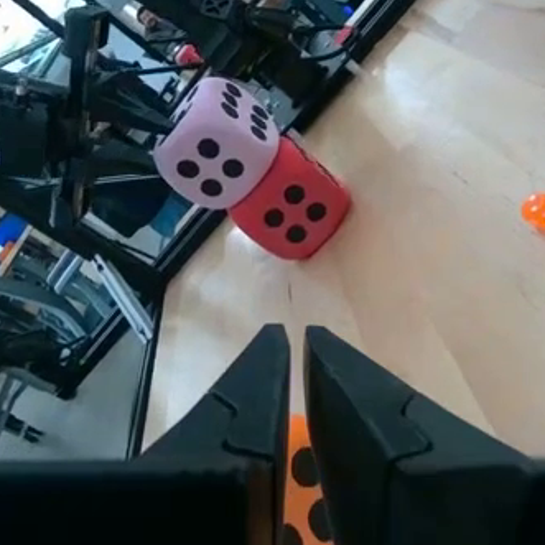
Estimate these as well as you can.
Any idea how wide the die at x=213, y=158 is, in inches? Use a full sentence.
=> The span of the die at x=213, y=158 from edge to edge is 3.4 inches.
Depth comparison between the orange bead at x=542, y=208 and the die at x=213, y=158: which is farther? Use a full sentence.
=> In terms of distance to the camera, between the orange bead at x=542, y=208 and the die at x=213, y=158 the larger belongs to the die.
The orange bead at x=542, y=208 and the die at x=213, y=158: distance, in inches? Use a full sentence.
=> Measured point to point, the orange bead at x=542, y=208 and the die at x=213, y=158 are 9.6 inches apart.
